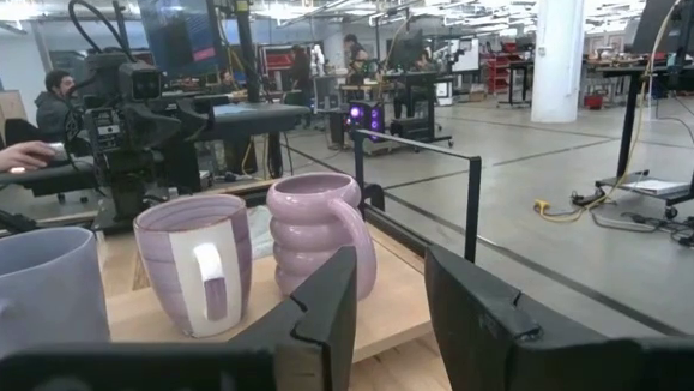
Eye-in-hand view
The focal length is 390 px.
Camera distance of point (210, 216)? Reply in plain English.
The z-distance from the camera to point (210, 216) is 1.1 feet.
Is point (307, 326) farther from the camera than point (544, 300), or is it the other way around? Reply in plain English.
For point (307, 326) versus point (544, 300), the deeper object is point (544, 300).
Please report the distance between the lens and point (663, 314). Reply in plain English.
Looking through the camera, point (663, 314) is about 5.3 feet away.
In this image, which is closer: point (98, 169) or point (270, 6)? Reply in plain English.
Of the two, point (98, 169) and point (270, 6), the one nearest the camera is point (98, 169).
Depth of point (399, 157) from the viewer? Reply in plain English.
The depth of point (399, 157) is 14.9 feet.
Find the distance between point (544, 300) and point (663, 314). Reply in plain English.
A straight line from point (544, 300) to point (663, 314) would be 1.5 feet long.
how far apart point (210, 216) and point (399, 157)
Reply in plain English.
In the real scene, point (210, 216) and point (399, 157) are separated by 14.1 feet, point to point.
